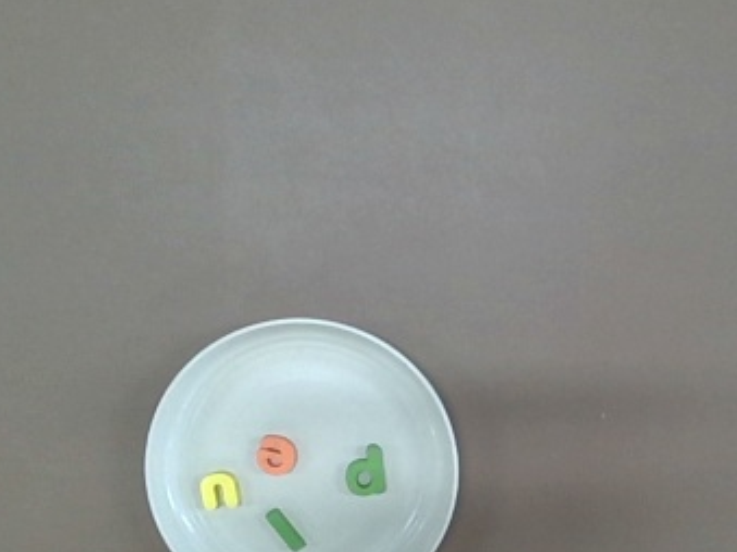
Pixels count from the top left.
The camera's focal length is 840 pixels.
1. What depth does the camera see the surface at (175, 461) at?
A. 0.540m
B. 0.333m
A
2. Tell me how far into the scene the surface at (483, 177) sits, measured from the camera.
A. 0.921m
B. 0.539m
B
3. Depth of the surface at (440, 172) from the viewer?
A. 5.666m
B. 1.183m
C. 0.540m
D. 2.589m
C
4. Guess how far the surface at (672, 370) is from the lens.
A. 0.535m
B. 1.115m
A
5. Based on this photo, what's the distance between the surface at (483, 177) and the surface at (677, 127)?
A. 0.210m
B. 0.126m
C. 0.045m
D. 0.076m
B
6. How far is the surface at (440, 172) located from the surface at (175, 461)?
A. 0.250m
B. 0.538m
A
